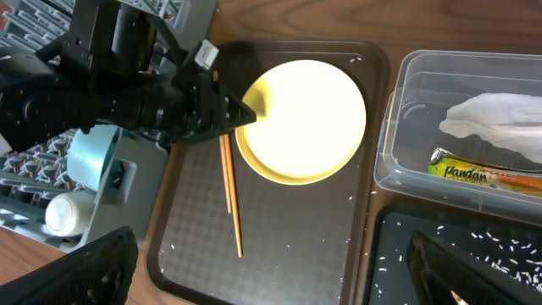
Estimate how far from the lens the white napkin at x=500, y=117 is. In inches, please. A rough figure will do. 12 inches
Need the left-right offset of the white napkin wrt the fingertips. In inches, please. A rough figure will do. right 10 inches
